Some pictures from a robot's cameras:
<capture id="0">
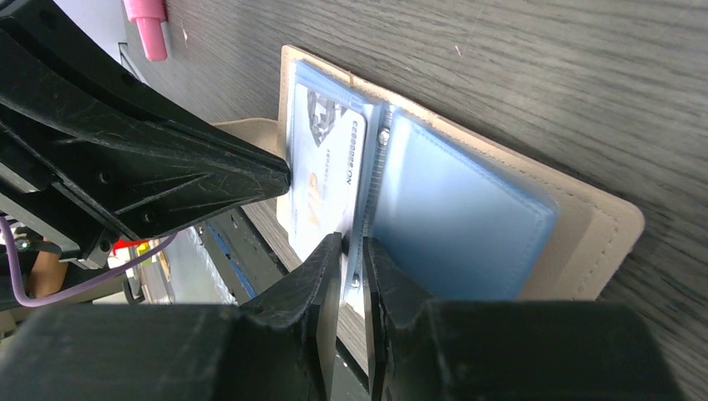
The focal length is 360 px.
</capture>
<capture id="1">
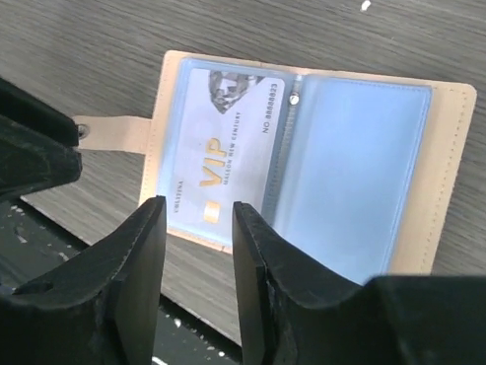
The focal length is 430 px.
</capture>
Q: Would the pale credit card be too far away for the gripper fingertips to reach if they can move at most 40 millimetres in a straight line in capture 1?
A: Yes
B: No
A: A
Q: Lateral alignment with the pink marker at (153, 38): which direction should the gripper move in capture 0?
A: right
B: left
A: B
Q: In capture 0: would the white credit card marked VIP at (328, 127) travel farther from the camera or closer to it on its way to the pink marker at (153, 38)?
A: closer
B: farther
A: B
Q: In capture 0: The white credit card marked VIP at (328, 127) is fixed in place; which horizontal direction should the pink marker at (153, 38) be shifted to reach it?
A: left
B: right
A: B
